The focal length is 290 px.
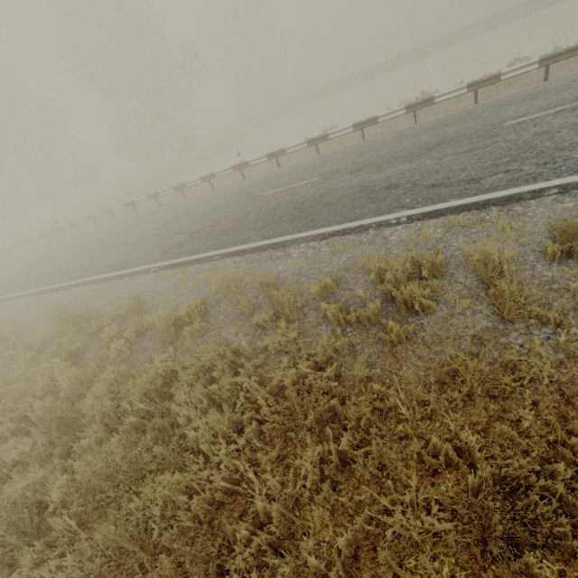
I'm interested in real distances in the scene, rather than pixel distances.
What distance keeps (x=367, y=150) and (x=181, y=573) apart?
11541 mm

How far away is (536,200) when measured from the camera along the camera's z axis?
5102 mm

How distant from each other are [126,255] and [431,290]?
11.0 metres

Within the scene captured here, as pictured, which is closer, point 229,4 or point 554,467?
point 554,467

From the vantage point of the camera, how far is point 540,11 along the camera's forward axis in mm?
27484

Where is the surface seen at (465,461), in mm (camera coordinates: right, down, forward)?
(1711, 1667, 2801)

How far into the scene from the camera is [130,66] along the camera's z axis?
27.2 m

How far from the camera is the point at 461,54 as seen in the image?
27.4 meters

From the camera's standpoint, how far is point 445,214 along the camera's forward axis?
227 inches

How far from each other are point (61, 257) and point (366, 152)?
1583 centimetres

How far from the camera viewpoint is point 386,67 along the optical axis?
3400cm

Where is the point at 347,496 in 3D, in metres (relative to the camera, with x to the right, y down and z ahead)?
(0.59, 2.10, 2.92)

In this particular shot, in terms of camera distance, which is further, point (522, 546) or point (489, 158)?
point (489, 158)

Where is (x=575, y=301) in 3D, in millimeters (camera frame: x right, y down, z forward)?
(3420, 145, 3447)

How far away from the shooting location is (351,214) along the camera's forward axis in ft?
22.9

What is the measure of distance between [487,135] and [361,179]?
3280mm

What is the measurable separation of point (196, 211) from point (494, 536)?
1269 cm

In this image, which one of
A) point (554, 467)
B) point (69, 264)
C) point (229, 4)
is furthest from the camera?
point (229, 4)

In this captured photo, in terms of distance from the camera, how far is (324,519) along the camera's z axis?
284cm

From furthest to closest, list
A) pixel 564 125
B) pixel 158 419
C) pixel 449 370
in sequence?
pixel 564 125 → pixel 158 419 → pixel 449 370

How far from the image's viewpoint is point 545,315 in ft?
11.0

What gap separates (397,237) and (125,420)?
5.75 m
